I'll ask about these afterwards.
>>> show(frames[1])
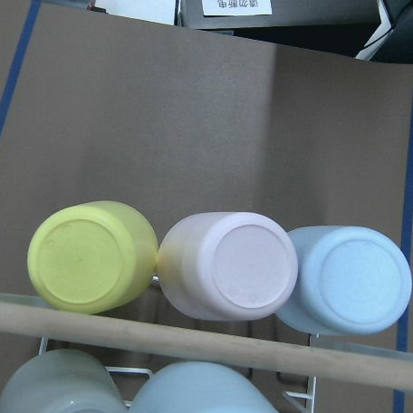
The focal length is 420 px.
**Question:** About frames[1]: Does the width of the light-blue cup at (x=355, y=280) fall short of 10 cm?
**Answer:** yes

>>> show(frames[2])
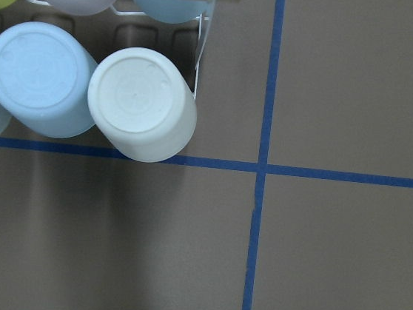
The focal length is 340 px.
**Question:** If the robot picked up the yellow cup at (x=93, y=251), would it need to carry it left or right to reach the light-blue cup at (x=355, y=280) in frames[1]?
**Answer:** right

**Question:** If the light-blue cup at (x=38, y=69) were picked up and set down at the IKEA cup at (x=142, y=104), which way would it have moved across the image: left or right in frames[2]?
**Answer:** right

